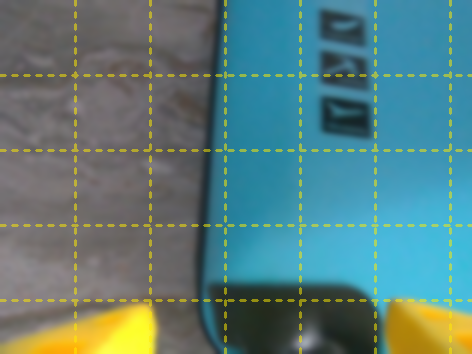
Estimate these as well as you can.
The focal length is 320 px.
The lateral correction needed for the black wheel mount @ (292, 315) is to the right.
